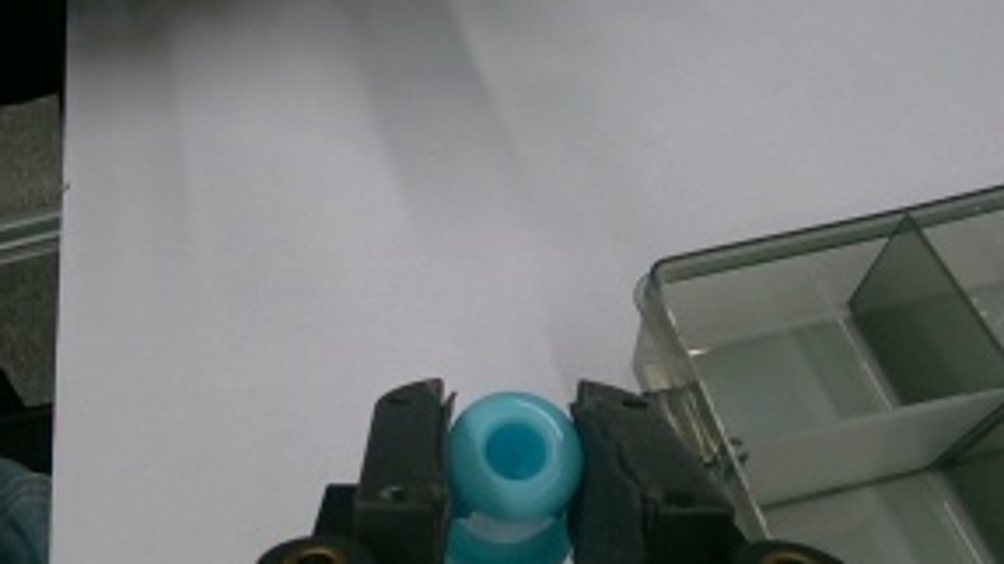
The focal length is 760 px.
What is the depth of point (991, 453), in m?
0.17
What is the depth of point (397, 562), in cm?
7.0
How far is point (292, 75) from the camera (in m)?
0.28
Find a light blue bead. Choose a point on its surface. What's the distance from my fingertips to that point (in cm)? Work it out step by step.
Where the fingertips would meet: at (493, 429), depth ≈ 11.2 cm
Light blue bead: at (512, 436), depth ≈ 8.3 cm
Forward = object depth - fingertip depth = 8.3 - 11.2 = -2.9 cm
Right of the fingertips ≈ 0.0 cm
Down from the fingertips ≈ -0.1 cm
Distance = √(forward² + right² + down²) = √((-2.9)² + 0.0² + (-0.1)²) = 2.9 cm
